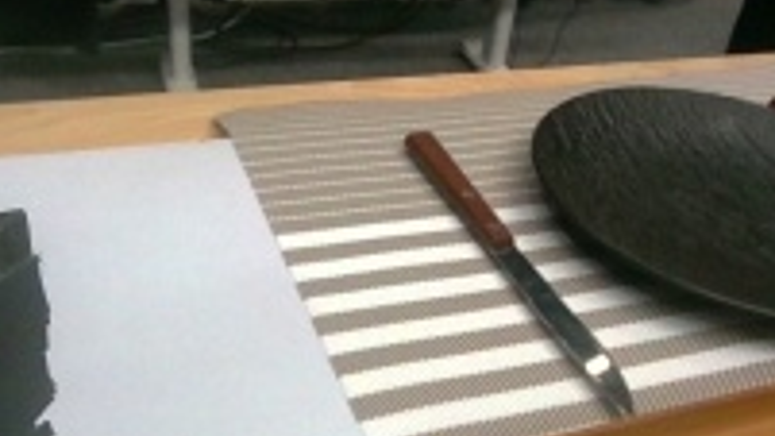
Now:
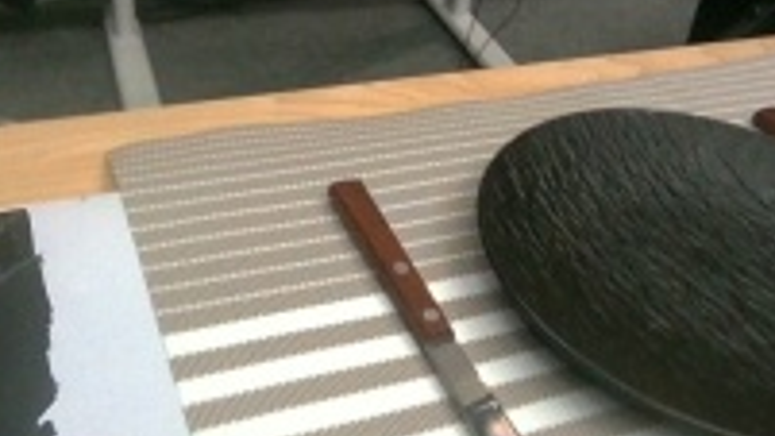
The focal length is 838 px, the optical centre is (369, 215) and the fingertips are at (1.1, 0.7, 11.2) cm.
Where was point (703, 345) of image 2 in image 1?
[722, 257]
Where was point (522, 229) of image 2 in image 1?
[569, 170]
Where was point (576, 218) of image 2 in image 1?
[614, 166]
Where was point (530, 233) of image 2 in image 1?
[576, 173]
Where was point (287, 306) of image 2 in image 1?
[374, 220]
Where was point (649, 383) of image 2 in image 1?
[683, 273]
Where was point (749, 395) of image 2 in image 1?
[763, 289]
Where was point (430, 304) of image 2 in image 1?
[494, 220]
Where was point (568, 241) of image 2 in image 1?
[608, 181]
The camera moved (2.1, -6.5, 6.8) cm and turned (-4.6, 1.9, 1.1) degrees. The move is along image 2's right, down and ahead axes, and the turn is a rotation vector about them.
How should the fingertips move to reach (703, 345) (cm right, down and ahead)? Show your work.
In image 1: (722, 257)
Lens distortion: small
Without the rotation = (722, 257) rotated by (4.6, -1.9, -1.1) degrees = (690, 183)
Parallax in y = 183 - 345 = -162 px
Pixels from centre = 183 - 215 = -32 px
Depth = (focal length * move down - pixels from centre * move ahead) / parallax = (838 * (-6.5) - (-32) * 6.8) / (-162) = (-5447 - (-217.6)) / (-162) = -5229.4 / (-162) = 32.3 cm
Right of the camera = (x - centre x) * depth / focal length = (703 - 369) * 32.3 / 838 = 12.9 cm
Down from the camera = (y - centre y) * depth / focal length = (345 - 215) * 32.3 / 838 = 5.0 cm
From the fingertips = (right, down, depth) - fingertips = (12.9, 5.0, 32.3) - (1.1, 0.7, 11.2) = (11.8, 4.3, 21.1) cm
Between the fingers? no
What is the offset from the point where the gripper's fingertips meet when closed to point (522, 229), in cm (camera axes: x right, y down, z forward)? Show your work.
In image 1: (569, 170)
Lens distortion: small
Without the rotation = (569, 170) rotated by (4.6, -1.9, -1.1) degrees = (540, 99)
Parallax in y = 99 - 229 = -130 px
Pixels from centre = 99 - 215 = -116 px
Depth = (focal length * move down - pixels from centre * move ahead) / parallax = (838 * (-6.5) - (-116) * 6.8) / (-130) = (-5447 - (-788.8)) / (-130) = -4658.2 / (-130) = 35.8 cm
Right of the camera = (x - centre x) * depth / focal length = (522 - 369) * 35.8 / 838 = 6.5 cm
Down from the camera = (y - centre y) * depth / focal length = (229 - 215) * 35.8 / 838 = 0.6 cm
From the fingertips = (right, down, depth) - fingertips = (6.5, 0.6, 35.8) - (1.1, 0.7, 11.2) = (5.4, -0.1, 24.6) cm
Between the fingers? no
